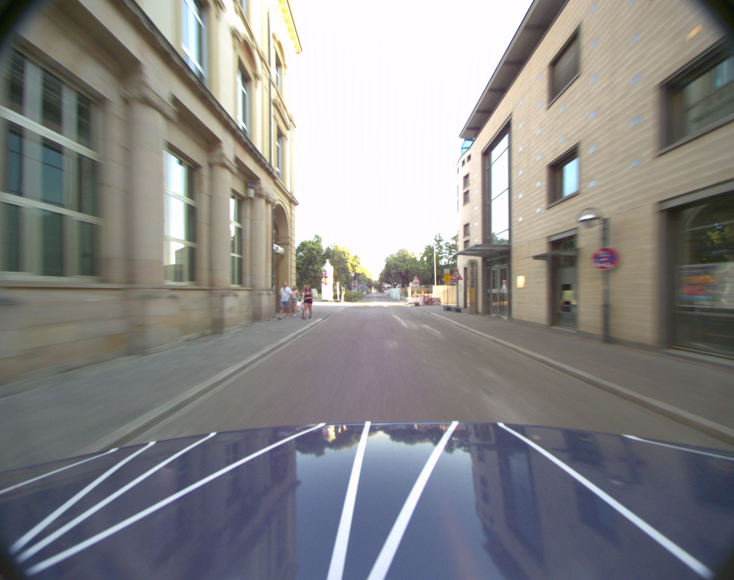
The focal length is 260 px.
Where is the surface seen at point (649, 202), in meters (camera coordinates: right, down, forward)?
(6.37, -2.04, 5.85)

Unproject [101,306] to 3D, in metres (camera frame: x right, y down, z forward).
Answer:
(-5.31, 0.26, 5.13)

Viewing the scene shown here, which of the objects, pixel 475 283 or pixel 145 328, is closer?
pixel 145 328

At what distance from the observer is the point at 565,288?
8739 millimetres

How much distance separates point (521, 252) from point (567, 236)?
264 centimetres

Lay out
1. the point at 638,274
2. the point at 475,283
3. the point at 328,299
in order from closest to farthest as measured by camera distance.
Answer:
the point at 638,274 < the point at 475,283 < the point at 328,299

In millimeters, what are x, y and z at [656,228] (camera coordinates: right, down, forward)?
(6390, -1418, 5718)

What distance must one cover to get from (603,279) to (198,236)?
39.1 feet

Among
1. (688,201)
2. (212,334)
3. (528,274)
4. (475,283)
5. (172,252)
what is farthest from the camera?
(475,283)

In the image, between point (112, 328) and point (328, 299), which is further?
point (328, 299)

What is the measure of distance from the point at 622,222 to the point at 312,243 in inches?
1877

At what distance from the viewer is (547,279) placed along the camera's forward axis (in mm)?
9370

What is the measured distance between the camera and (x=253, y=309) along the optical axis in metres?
11.2

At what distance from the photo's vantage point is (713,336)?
546 cm

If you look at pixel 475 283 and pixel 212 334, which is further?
pixel 475 283

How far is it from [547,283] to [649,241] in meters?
3.59

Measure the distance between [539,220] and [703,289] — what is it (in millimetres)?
5358

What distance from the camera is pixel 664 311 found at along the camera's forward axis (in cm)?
563

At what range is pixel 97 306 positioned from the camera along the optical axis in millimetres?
5054

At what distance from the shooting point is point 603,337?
7062mm

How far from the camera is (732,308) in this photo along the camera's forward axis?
185 inches

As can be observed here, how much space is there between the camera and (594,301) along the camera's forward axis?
7330 millimetres

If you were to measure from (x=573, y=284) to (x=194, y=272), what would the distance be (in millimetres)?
12182
